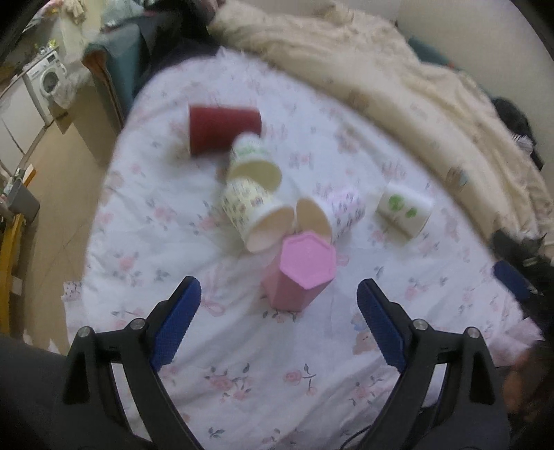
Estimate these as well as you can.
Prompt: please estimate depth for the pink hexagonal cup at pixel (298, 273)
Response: 17 cm

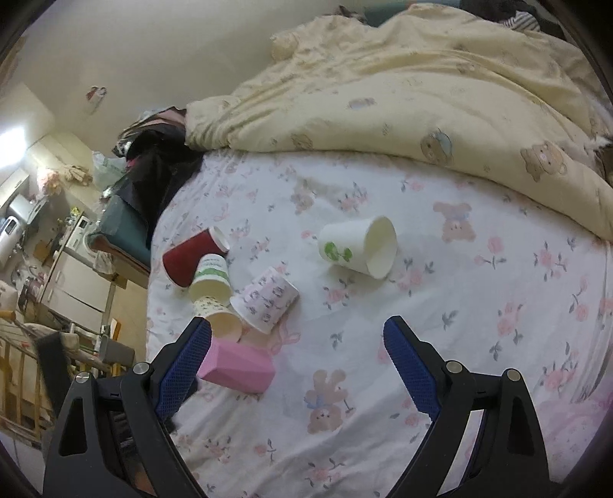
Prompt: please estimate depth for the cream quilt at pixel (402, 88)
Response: 33 cm

